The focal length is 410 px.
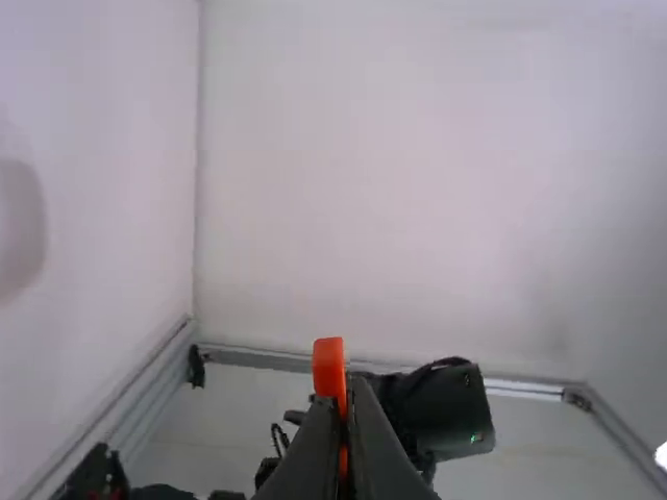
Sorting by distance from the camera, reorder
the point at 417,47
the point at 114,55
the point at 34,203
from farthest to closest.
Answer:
the point at 417,47
the point at 114,55
the point at 34,203

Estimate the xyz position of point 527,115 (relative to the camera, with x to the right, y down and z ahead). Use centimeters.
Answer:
(40.0, -30.0, 87.2)

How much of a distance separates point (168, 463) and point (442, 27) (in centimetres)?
98.5

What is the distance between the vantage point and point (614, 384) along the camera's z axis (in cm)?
101.9

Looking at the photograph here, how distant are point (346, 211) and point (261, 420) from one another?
0.483 m

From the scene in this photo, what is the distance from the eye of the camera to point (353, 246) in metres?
0.950

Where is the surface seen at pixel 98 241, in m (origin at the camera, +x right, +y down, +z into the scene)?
(-0.346, -0.018, 0.572)

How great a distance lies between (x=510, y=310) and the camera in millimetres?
980

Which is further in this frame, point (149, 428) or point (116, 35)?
point (149, 428)

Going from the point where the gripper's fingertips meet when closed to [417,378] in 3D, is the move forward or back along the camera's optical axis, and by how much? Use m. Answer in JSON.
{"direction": "forward", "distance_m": 0.196}

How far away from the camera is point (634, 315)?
971 millimetres

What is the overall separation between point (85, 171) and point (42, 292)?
0.165 m

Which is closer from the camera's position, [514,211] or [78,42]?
[78,42]

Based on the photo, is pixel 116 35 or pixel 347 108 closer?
pixel 116 35

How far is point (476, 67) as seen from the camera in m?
0.852

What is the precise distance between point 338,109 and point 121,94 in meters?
0.433

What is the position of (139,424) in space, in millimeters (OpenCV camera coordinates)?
(-346, 290, 685)

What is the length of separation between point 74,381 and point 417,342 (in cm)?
71.7

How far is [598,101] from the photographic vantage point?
86.3 centimetres

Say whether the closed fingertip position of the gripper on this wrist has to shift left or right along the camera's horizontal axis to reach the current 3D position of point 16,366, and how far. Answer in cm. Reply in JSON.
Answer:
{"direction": "left", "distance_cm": 35.8}

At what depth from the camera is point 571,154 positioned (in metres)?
0.889

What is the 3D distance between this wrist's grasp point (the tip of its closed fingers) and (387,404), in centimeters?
21.1

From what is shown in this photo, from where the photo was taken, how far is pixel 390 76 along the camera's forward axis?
2.823 feet

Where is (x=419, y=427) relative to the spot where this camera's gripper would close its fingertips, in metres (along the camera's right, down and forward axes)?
(0.052, 0.084, 0.181)

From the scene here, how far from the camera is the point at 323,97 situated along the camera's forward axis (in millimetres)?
874

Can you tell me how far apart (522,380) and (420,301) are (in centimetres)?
32.9

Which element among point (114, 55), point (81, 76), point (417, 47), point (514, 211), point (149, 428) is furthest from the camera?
point (514, 211)
